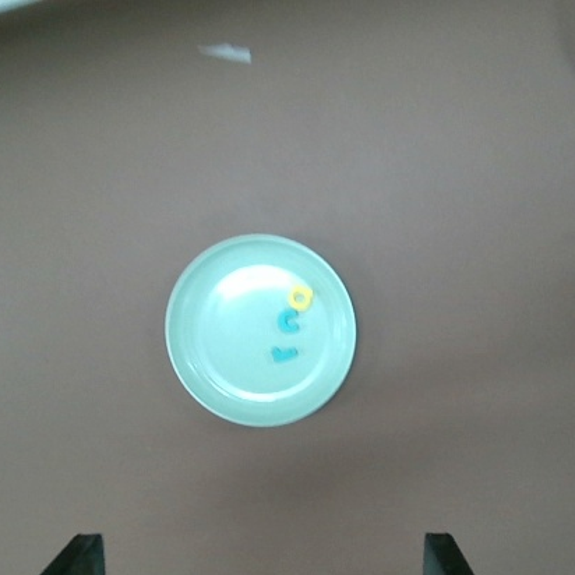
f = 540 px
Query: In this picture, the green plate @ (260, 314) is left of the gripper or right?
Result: Left.
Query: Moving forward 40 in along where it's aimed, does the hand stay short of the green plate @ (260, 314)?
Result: No.
